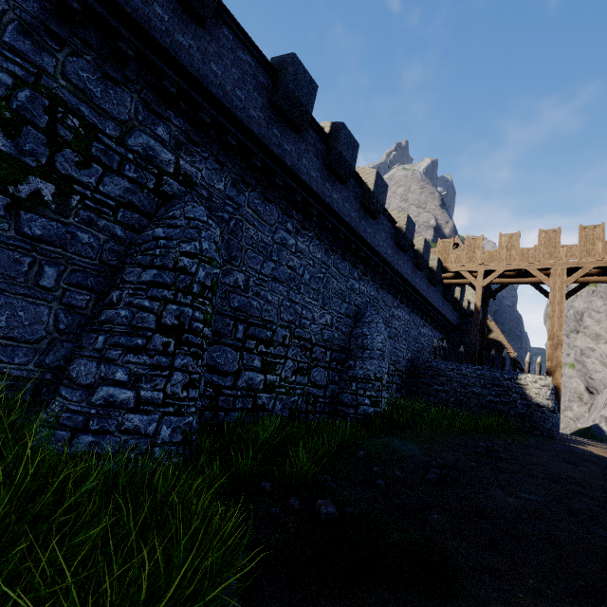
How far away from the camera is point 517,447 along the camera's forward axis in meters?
11.6

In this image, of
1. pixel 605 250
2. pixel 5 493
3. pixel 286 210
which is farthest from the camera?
pixel 605 250

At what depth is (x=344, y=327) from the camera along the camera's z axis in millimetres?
14164

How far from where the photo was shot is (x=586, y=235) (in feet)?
57.5

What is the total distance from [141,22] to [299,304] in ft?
28.3

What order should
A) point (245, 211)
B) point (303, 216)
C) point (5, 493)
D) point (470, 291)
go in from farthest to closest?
point (470, 291)
point (303, 216)
point (245, 211)
point (5, 493)

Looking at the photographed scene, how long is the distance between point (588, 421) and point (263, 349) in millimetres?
53624

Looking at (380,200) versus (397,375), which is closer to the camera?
(380,200)

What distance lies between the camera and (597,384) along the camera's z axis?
144ft

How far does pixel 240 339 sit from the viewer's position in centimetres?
952

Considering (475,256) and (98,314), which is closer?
(98,314)

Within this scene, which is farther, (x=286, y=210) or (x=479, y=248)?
(x=479, y=248)

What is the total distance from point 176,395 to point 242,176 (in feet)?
21.7

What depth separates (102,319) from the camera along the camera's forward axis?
6.25 metres

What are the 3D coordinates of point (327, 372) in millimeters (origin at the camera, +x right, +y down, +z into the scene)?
(1054, 2997, 13227)

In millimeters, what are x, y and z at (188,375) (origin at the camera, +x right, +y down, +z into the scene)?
(-2474, 1537, 6516)

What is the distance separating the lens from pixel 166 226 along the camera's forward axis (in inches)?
280

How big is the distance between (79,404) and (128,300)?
2.13m

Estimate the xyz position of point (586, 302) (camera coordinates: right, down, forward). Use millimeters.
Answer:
(54336, -273, 58250)

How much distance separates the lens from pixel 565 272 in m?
17.7

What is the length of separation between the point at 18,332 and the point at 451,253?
23.3 metres

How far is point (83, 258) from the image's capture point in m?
6.33

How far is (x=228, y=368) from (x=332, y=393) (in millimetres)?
5996
